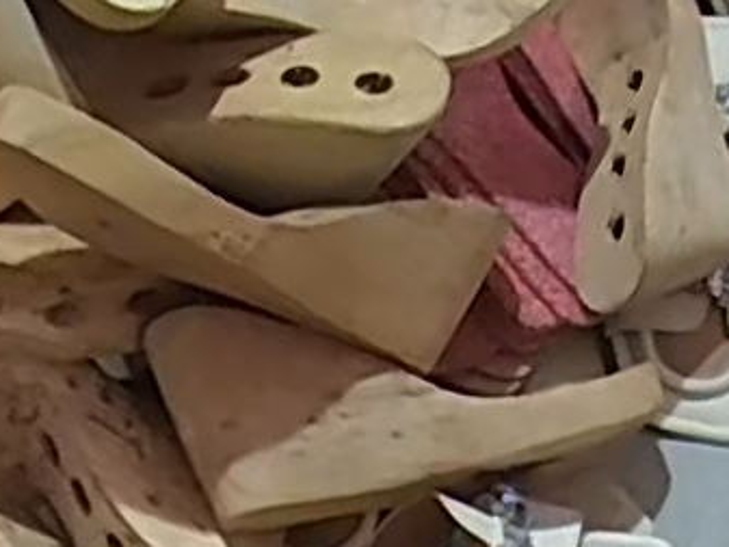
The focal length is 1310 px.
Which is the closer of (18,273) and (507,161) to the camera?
(18,273)

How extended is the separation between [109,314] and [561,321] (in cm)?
21.1

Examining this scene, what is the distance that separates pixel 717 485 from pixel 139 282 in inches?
11.34

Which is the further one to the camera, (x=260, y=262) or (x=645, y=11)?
(x=645, y=11)

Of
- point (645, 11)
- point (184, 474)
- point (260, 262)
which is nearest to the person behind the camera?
point (260, 262)

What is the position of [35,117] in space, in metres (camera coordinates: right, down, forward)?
(-0.110, -0.053, 0.474)

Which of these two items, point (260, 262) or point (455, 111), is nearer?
point (260, 262)

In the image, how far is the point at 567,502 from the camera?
60.3 cm

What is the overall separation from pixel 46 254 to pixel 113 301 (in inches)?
1.46

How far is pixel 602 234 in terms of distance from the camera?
0.628 metres

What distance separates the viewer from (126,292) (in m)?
0.560

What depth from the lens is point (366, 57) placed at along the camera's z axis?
22.86 inches

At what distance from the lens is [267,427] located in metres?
0.546

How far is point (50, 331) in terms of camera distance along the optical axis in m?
0.566

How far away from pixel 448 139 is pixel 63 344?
0.669 ft

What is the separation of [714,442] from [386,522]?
0.174m

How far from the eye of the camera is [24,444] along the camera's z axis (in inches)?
24.02

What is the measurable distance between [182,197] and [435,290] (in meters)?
0.136

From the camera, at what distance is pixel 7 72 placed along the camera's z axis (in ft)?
1.764

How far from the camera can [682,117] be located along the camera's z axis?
61.8cm

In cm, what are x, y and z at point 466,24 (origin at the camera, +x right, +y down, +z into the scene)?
(4.7, -11.5, 60.5)

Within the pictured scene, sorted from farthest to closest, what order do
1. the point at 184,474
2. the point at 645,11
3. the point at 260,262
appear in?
1. the point at 645,11
2. the point at 184,474
3. the point at 260,262

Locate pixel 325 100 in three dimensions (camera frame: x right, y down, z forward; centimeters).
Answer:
(-1.5, -7.3, 56.4)
